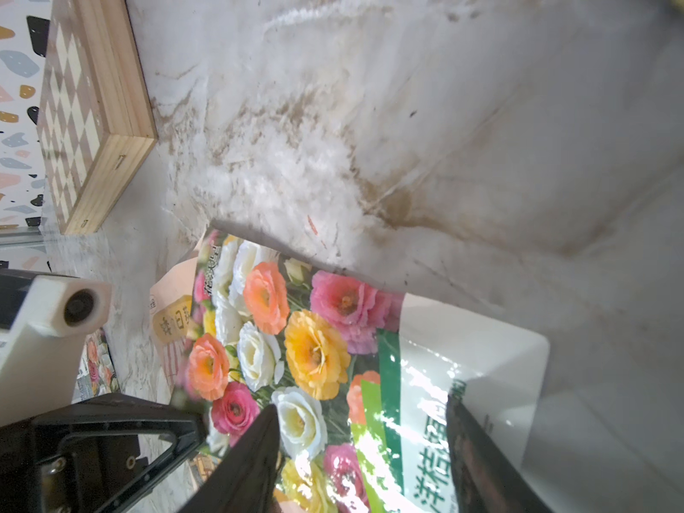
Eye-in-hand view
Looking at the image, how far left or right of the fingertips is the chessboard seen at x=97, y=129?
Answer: 18.1 cm left, approximately.
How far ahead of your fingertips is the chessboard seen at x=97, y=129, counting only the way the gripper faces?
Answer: 14.4 cm from the fingertips.
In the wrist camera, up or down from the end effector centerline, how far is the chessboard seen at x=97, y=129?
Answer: A correction of 7.2 cm up.
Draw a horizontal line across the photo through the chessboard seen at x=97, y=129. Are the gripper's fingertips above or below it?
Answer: In the photo, the gripper's fingertips are below the chessboard seen at x=97, y=129.
